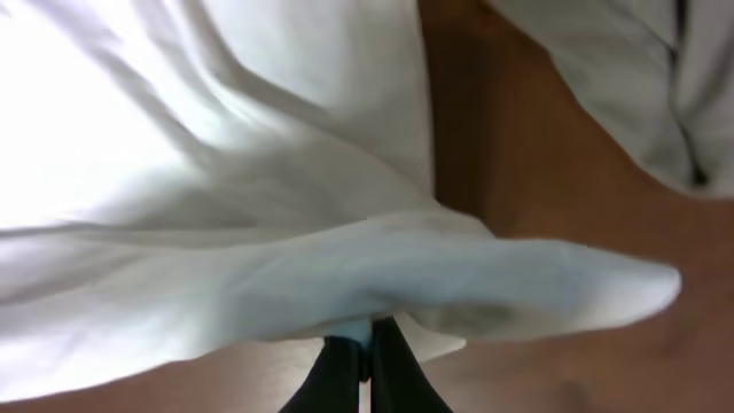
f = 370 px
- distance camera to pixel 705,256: 18 cm
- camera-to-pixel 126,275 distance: 19 cm
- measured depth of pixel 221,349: 20 cm
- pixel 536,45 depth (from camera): 18 cm
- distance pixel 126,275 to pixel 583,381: 24 cm
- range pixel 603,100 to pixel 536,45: 4 cm
